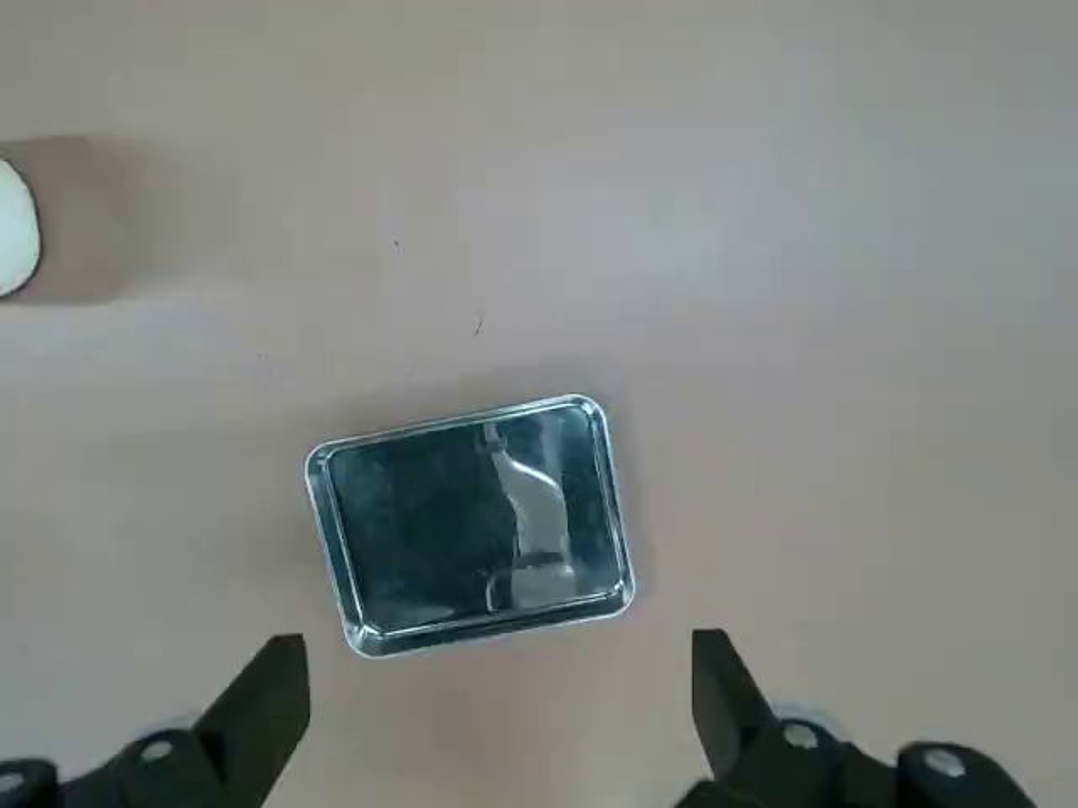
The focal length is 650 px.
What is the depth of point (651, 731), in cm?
61.9
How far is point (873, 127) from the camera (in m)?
0.54
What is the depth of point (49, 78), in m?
0.54
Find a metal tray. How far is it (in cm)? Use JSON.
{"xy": [469, 526], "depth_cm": 58.6}
